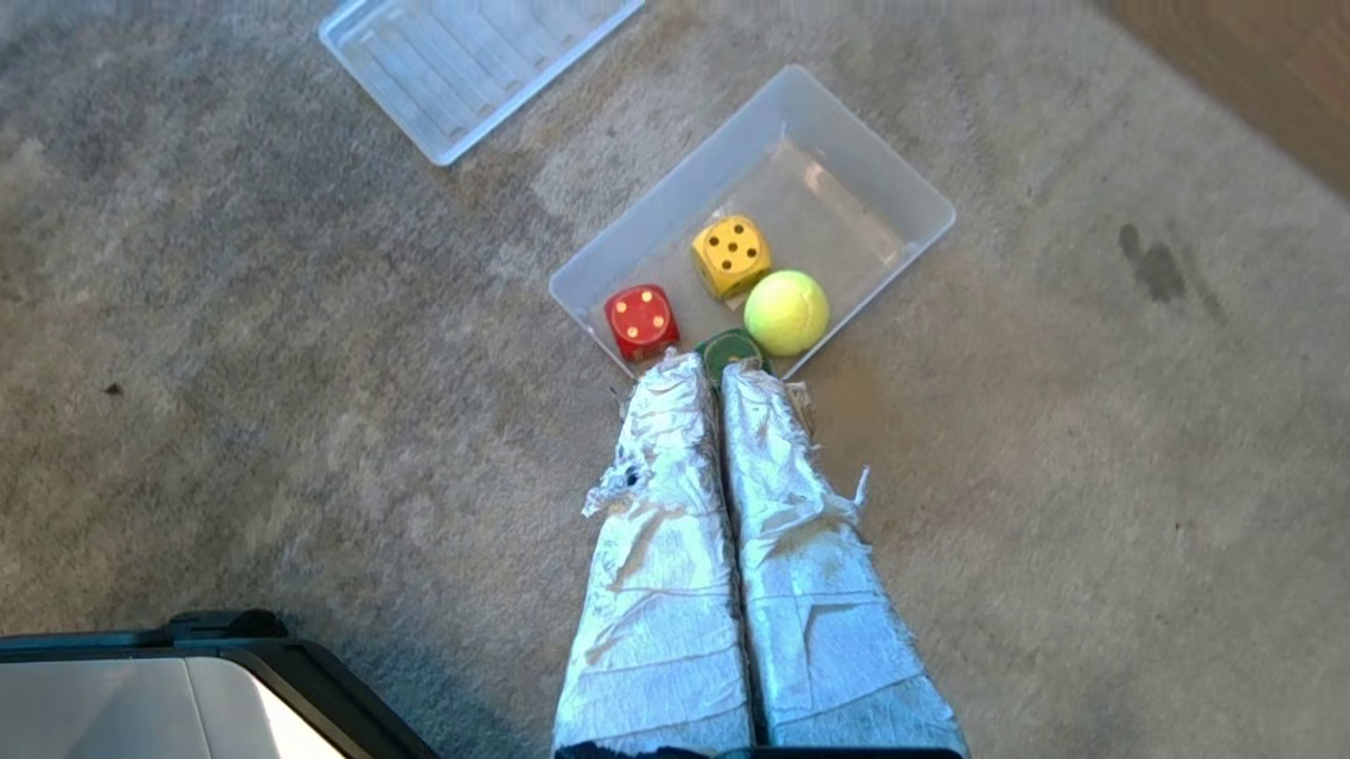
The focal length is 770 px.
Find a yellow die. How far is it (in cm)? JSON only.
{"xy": [731, 253], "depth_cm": 59.4}
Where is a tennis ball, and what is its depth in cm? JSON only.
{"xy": [784, 306], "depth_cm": 57.9}
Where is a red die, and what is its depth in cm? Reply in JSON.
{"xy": [641, 321], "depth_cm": 59.1}
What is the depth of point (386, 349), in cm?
64.9
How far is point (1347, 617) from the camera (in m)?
0.59
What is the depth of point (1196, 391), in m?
0.62
